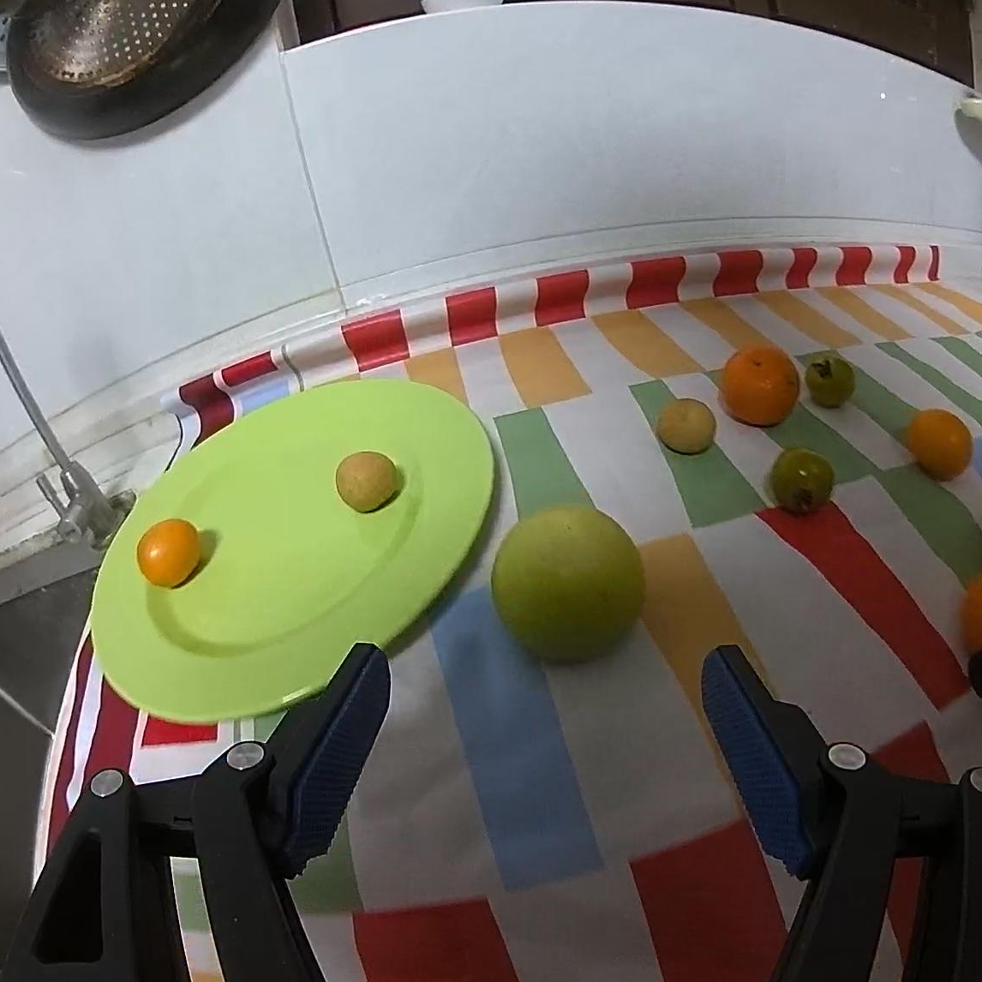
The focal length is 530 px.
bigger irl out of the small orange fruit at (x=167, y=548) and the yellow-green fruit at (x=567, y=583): the yellow-green fruit
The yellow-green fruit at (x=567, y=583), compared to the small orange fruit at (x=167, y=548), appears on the right side in the image.
